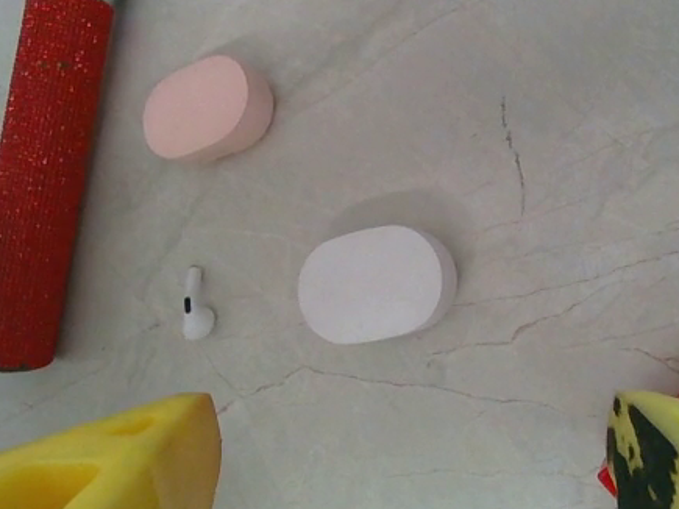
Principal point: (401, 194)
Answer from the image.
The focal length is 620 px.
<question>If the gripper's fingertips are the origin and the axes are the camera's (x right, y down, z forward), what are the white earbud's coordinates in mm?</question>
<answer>(-93, 15, 179)</answer>
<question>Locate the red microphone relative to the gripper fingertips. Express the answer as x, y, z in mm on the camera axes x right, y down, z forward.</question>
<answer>(-173, -58, 198)</answer>
